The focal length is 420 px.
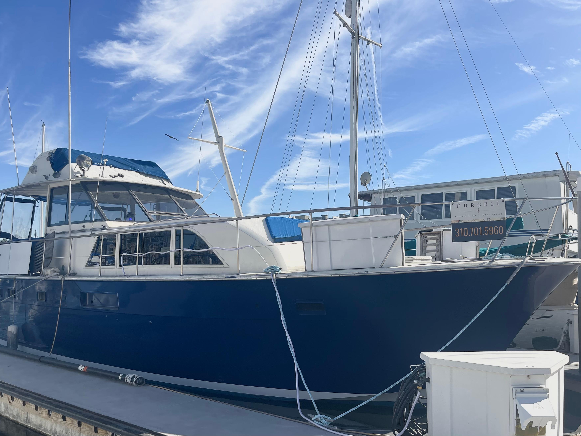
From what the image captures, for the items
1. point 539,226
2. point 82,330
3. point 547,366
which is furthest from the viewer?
point 539,226

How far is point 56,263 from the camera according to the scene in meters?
8.36

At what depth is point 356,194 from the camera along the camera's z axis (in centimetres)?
767

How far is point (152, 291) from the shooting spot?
6.53 meters

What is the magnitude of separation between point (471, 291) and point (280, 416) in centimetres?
275

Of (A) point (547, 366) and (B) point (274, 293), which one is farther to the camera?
(B) point (274, 293)

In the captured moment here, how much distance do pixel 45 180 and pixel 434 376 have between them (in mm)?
8439

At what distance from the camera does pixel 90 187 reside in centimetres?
836

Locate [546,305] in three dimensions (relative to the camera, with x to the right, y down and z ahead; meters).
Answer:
(5.44, 1.86, 8.98)

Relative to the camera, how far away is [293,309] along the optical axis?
5.59 m

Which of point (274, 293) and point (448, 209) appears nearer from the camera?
point (274, 293)

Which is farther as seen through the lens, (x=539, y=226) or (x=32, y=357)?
(x=539, y=226)

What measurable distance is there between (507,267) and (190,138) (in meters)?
6.28

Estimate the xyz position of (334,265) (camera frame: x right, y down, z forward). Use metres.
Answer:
(0.57, 0.62, 5.44)

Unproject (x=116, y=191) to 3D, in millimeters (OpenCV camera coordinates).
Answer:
(-3493, -523, 8481)

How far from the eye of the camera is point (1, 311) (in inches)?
394

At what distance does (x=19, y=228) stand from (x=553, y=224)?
15.1 metres

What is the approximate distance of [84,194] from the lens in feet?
27.2

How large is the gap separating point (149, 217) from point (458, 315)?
235 inches

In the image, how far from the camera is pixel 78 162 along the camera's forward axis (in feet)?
27.3

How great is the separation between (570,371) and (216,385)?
563cm

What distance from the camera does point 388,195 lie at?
16.4 metres

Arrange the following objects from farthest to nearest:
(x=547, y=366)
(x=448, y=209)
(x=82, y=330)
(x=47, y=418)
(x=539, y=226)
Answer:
(x=448, y=209) → (x=539, y=226) → (x=82, y=330) → (x=47, y=418) → (x=547, y=366)
